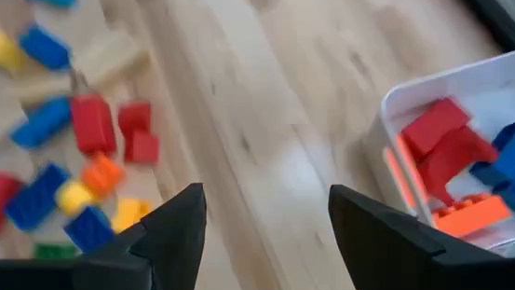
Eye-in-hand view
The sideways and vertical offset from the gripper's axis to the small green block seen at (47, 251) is 19.6 cm to the left and 13.9 cm down.
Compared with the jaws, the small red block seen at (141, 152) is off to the left.
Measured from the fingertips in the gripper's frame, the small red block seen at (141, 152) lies 11.6 cm to the left, 6.2 cm down and 19.6 cm forward.
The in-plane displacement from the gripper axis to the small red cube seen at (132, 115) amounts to 12.8 cm to the left and 2.9 cm down.
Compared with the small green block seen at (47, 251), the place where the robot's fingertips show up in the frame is higher.
